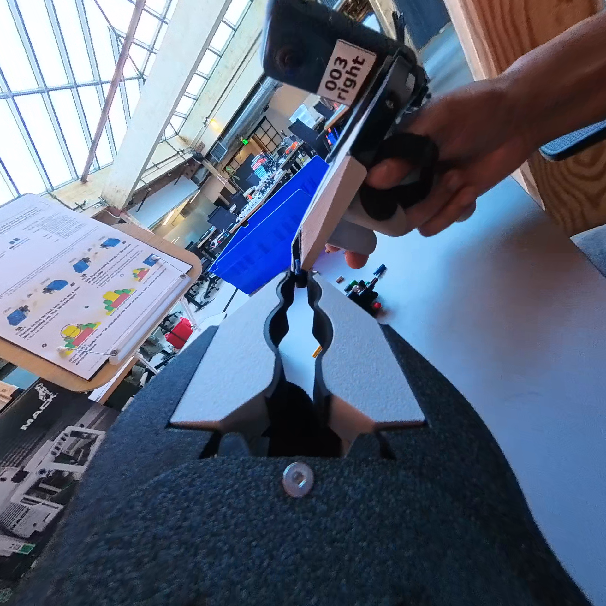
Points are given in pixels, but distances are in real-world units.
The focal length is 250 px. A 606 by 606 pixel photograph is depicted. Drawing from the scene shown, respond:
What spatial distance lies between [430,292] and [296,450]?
16.4cm

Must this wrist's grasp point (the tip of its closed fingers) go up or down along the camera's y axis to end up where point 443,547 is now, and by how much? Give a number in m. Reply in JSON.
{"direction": "down", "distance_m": 0.055}

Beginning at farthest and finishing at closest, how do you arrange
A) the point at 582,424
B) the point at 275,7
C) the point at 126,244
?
1. the point at 126,244
2. the point at 275,7
3. the point at 582,424

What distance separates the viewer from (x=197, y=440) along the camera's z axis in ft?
0.197

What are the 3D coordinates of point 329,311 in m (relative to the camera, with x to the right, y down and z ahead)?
(0.011, 0.004, 0.103)

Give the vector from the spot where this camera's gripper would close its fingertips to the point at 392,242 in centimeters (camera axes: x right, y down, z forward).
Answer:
(10.9, -5.9, 15.7)

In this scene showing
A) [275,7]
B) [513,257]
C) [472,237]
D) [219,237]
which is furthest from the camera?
[219,237]

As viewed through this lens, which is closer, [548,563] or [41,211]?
[548,563]

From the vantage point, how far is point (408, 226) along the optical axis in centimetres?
19.1

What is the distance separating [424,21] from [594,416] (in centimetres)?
714.5

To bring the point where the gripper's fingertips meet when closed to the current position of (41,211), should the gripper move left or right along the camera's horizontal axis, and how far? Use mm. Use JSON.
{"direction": "left", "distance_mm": 591}

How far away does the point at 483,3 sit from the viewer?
0.480 meters

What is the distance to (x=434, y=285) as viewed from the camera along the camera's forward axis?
21.9 cm

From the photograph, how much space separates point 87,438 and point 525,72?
65.1cm

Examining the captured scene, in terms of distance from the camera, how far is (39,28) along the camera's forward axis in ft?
14.286

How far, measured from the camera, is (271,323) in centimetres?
9.8

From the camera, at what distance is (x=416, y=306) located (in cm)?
21.7

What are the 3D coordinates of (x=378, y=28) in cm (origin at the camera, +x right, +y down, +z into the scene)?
(85.9, -310.3, 287.8)

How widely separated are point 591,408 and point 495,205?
0.186 metres

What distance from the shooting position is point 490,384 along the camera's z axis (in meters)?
0.143

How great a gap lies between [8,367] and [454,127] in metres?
6.204

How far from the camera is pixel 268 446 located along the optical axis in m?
0.200

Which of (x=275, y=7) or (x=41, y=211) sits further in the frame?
(x=41, y=211)

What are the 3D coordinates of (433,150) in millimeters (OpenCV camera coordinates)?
(80, -94, 156)

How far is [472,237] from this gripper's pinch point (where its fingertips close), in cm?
17.2

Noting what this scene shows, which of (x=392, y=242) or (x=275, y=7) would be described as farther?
(x=392, y=242)

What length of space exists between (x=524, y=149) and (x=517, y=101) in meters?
0.034
